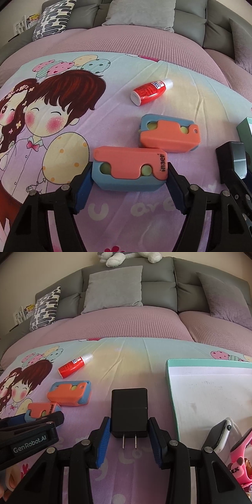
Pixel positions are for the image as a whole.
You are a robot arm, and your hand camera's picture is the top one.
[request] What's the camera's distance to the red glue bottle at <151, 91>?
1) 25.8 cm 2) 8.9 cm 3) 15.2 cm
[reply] 3
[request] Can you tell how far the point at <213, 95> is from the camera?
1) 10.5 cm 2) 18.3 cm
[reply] 2
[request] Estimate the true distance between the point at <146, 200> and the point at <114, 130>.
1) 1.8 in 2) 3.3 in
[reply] 2
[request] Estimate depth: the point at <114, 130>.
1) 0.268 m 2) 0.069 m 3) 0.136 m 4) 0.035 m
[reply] 3
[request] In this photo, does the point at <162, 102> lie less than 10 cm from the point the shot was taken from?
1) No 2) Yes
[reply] 1
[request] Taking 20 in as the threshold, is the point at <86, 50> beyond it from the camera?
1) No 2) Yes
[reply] 1
